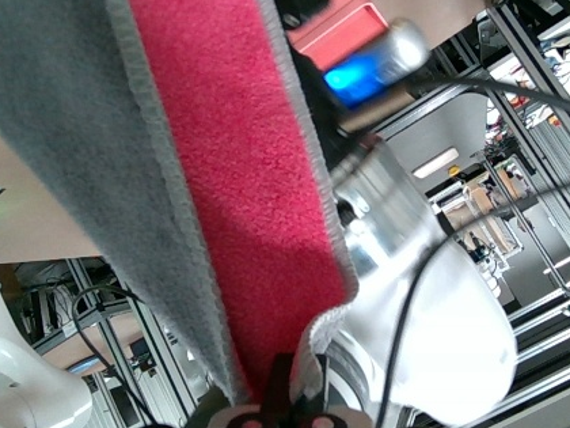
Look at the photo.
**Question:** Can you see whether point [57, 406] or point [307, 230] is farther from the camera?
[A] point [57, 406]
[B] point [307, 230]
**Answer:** A

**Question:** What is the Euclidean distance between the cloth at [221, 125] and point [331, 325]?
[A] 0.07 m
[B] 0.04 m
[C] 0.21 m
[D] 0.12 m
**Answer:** A

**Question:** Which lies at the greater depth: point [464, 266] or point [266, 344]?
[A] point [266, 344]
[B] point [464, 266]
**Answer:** B

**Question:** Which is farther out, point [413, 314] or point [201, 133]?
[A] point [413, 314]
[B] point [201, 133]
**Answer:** A

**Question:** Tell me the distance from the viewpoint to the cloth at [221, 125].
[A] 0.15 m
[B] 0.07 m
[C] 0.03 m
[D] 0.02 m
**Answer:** A

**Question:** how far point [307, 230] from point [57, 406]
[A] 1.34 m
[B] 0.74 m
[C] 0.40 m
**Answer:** B

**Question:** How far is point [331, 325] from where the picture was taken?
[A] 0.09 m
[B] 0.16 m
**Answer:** B

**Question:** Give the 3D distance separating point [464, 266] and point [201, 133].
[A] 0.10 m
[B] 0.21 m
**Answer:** B

